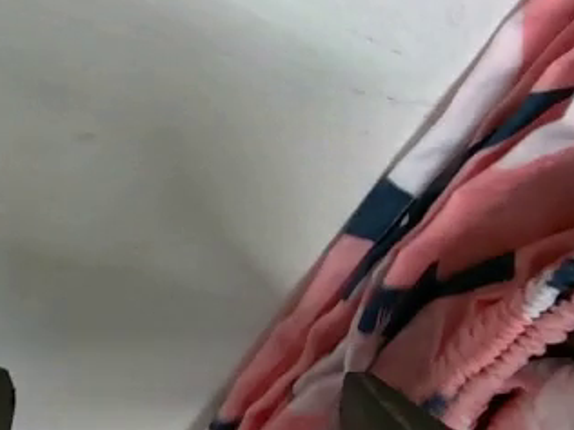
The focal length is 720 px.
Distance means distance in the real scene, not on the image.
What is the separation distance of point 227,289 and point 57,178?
0.155 ft

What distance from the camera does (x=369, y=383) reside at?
13.3cm

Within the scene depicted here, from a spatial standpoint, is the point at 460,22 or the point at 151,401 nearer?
the point at 460,22

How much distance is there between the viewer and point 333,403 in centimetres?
17.2

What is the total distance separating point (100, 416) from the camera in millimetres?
175

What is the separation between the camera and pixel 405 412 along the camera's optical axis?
0.12m

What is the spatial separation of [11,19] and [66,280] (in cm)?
5.6

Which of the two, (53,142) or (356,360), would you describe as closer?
(53,142)

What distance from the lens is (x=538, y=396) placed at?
0.16m

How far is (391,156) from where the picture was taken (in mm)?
147

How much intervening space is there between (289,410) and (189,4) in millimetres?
101

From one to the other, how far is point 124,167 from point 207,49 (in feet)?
0.09

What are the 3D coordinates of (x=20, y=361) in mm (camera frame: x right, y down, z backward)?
(-61, 33, -155)

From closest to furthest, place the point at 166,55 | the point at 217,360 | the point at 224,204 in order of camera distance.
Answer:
the point at 166,55, the point at 224,204, the point at 217,360

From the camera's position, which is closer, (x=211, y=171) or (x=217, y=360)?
(x=211, y=171)

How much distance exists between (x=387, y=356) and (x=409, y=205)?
33 mm

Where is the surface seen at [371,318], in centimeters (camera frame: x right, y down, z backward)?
(1.8, 2.3, -15.8)

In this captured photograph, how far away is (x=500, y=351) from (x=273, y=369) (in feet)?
0.19

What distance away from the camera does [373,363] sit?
0.16m

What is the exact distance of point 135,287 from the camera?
151 millimetres

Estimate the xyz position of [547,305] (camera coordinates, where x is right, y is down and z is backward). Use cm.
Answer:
(4.7, 1.7, -13.6)

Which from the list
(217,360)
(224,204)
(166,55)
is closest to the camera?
(166,55)

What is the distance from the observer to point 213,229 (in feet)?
0.48
